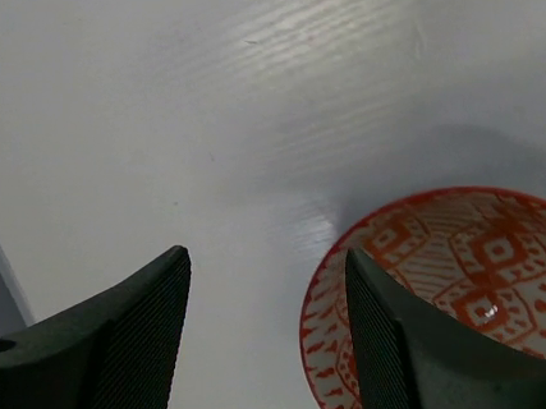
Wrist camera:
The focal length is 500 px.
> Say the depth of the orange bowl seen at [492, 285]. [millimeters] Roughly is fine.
210
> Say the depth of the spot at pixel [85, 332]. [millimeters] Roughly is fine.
85
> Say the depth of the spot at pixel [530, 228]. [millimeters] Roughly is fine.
186
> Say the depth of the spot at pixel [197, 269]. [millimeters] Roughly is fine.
250
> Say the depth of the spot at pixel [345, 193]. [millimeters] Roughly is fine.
223
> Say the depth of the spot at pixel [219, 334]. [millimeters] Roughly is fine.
256
